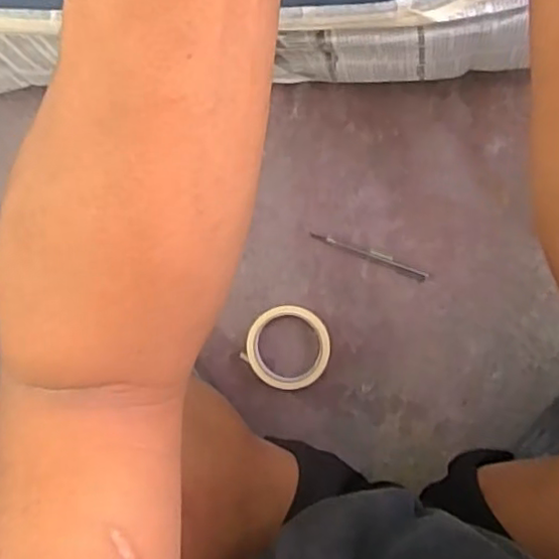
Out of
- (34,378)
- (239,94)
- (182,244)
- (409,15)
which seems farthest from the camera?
(409,15)

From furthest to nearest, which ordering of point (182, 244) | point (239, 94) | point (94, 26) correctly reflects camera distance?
point (182, 244) → point (239, 94) → point (94, 26)

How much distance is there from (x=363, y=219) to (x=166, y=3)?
1.963 feet

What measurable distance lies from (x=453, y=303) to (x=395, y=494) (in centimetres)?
34.9

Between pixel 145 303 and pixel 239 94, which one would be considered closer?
pixel 239 94

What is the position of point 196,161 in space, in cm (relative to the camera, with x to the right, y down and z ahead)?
(-2.6, -3.7, 20.4)

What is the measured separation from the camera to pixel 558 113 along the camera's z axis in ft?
0.74

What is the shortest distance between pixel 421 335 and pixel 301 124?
0.29 m

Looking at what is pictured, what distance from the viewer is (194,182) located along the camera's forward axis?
20.9cm

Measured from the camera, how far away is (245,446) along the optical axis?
45.5 centimetres

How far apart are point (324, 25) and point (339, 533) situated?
0.42 metres

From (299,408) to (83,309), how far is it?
556 millimetres

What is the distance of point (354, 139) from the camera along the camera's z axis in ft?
2.46

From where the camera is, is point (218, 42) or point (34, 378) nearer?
point (218, 42)

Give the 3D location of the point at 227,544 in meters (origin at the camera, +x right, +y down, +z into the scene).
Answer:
(-0.035, 0.175, 0.419)

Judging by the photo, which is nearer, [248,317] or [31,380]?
[31,380]

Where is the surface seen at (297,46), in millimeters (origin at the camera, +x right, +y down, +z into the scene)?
(17, -221, 611)

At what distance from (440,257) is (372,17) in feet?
0.97

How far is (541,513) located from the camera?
45.0 cm

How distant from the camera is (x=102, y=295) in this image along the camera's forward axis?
0.23 metres

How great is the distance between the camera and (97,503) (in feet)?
0.75

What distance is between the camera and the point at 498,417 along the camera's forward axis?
74.7 centimetres

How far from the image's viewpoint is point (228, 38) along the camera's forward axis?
0.18 m
